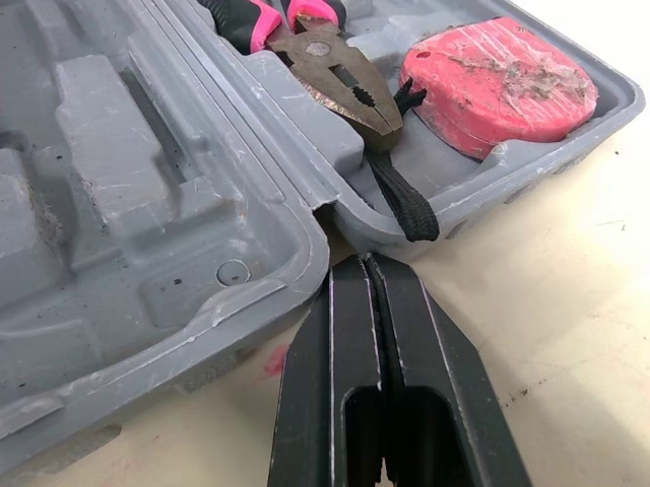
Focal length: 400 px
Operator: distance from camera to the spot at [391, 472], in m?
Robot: 0.06m
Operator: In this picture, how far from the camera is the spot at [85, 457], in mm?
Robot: 77mm
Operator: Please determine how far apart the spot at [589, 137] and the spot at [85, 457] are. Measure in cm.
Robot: 15cm
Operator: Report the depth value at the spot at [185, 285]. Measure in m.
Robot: 0.09m
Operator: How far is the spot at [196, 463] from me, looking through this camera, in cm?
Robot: 8cm
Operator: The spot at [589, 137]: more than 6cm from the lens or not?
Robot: yep
